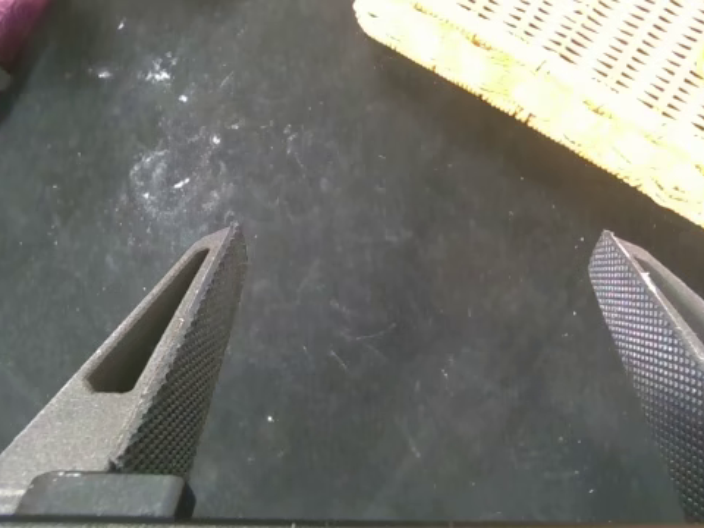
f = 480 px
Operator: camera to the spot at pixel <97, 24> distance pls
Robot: About 34.6 centimetres
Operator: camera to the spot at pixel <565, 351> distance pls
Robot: About 24.6 centimetres
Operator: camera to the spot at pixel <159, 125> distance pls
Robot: About 32.5 centimetres
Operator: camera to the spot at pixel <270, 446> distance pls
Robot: About 28.2 centimetres
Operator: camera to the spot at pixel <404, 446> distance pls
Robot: About 26.3 centimetres
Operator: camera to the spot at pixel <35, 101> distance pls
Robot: About 35.2 centimetres
